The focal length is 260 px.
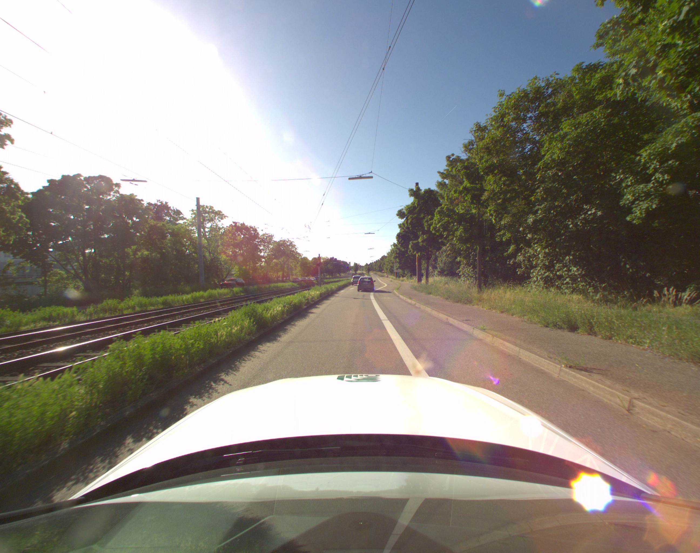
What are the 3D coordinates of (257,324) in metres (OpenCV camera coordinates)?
(-2.73, 1.36, 7.36)

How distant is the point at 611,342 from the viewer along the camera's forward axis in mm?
5138

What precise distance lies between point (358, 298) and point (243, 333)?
41.8ft

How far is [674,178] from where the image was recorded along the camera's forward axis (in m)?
7.95

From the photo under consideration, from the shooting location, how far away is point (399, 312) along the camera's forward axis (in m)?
10.9

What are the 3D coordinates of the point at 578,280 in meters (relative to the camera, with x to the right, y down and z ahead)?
(10.32, 0.24, 12.11)

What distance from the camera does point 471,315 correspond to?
29.8 feet

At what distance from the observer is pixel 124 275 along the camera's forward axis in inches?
1084

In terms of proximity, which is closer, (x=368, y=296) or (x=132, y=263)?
(x=368, y=296)

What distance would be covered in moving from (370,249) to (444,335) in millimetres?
60676

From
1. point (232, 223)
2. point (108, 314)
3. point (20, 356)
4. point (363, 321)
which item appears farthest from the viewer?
point (232, 223)

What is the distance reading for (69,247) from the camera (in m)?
21.3

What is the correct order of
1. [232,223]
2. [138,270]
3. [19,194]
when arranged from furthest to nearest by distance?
[232,223]
[138,270]
[19,194]

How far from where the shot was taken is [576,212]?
12.0 metres

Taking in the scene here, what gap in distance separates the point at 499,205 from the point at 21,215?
21.6 metres

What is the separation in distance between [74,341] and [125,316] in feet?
19.3

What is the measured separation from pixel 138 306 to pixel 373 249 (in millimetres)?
56658

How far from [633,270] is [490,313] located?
590 centimetres

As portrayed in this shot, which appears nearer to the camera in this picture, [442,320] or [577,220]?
[442,320]

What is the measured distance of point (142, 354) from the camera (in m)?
3.50

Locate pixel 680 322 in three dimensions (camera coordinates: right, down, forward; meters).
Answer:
(6.10, 0.88, 4.90)

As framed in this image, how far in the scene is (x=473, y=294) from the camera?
11.8 metres

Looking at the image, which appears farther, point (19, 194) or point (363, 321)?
point (19, 194)
